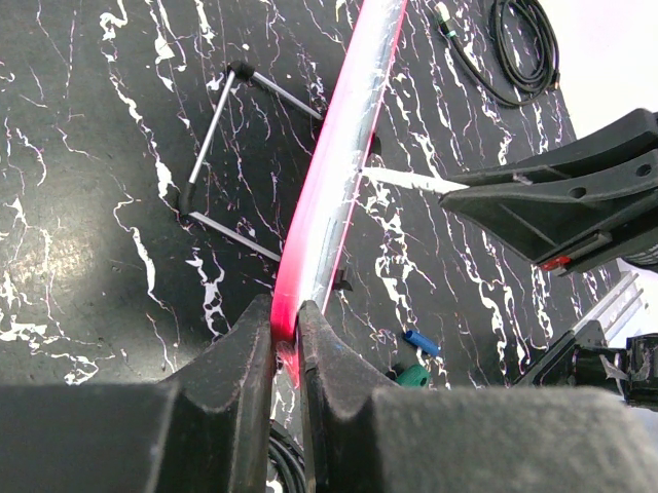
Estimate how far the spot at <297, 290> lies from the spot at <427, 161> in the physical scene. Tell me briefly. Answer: That's roughly 45.2 centimetres.
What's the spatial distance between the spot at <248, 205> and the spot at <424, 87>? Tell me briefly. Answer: About 29.9 centimetres, straight-line.
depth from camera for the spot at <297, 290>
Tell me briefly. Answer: Roughly 11.0 centimetres from the viewpoint.
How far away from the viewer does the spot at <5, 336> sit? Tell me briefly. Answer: Its depth is about 25.6 centimetres.
